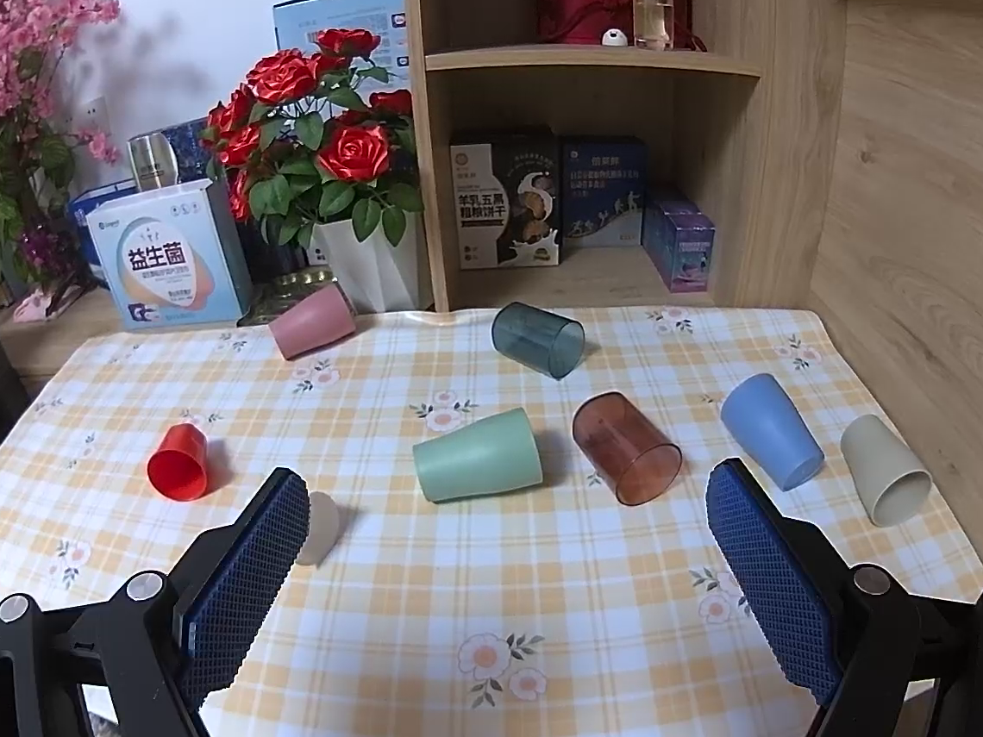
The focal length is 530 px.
Which side of the white cup located at (892, 481), left or right in the camera view, faces away from the red cup located at (178, 473)? -> Right
Sliding the green cup located at (485, 458) away from the white cup located at (892, 481)? Push it right or left, as the camera sees it? -> Left
To make space for a caption beside the green cup located at (485, 458), away from the blue cup located at (762, 419), should the image be padded on the left or right edge? -> Left
If a pointer landed on the red cup located at (178, 473) when it was meant for the blue cup located at (762, 419), which direction would correct it, right or left? -> Right
